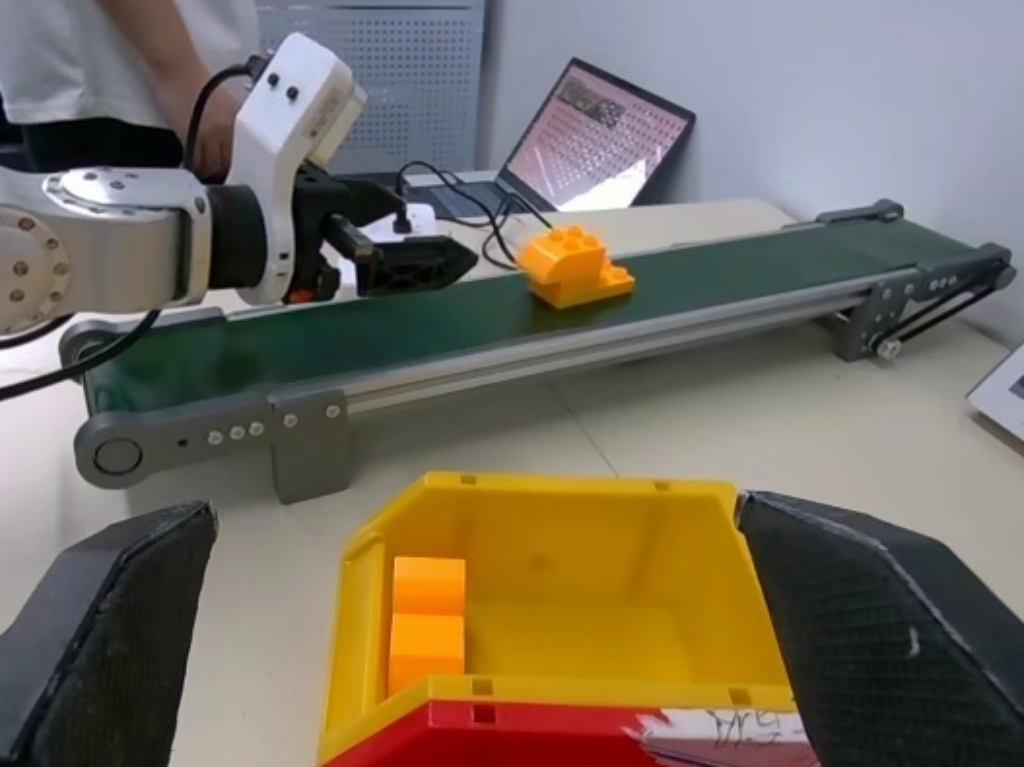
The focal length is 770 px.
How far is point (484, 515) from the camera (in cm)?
34.7
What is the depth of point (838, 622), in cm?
8.0
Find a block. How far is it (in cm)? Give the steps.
Pixel: (426, 641)
Edges: (389, 654), (463, 654)
Apparent span = 463 - 389 = 74 px
Real span ~ 2.9 cm
Depth = focal length * real span / apparent span = 770 * 2.9 / 74 = 30.2 cm
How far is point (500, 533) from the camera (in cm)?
35.2
